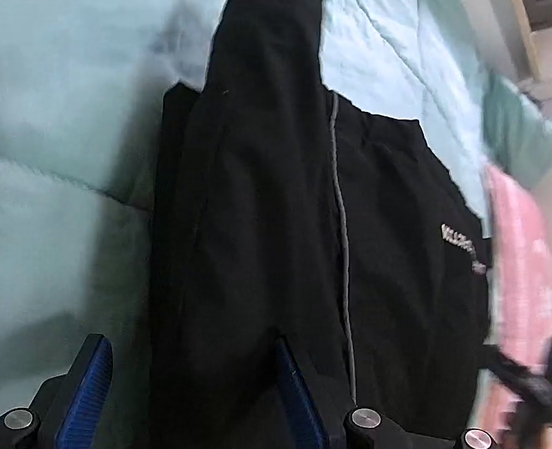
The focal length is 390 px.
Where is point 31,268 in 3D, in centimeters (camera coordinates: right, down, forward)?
(-7.6, 1.4, 10.5)

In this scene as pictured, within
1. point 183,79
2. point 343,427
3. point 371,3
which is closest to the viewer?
point 343,427

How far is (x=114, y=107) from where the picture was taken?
0.13 meters

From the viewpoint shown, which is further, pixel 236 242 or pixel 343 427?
pixel 236 242

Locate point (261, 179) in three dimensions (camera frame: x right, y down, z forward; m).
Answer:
(-0.005, -0.016, 0.136)

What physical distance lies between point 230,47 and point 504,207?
33.53 inches

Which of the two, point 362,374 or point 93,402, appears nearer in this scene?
point 93,402

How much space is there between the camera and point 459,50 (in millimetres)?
683

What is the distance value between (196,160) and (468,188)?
1.928 ft

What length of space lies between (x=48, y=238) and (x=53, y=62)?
0.06 meters

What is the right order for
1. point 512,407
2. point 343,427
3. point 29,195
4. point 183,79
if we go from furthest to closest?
1. point 512,407
2. point 183,79
3. point 29,195
4. point 343,427

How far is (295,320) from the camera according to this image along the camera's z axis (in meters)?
0.13

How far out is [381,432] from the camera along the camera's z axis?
0.244 feet

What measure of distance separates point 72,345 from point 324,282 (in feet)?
0.30

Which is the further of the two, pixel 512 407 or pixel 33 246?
pixel 512 407

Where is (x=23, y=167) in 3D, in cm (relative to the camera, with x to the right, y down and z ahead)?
(-7.9, -1.9, 10.5)

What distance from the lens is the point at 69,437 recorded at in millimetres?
66

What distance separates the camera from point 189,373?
11.0 centimetres

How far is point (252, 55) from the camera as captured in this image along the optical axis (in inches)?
5.79

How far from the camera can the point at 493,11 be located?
712 mm

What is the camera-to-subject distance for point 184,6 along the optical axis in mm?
163

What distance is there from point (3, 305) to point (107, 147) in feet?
0.22

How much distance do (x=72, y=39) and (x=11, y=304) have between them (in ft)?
0.32
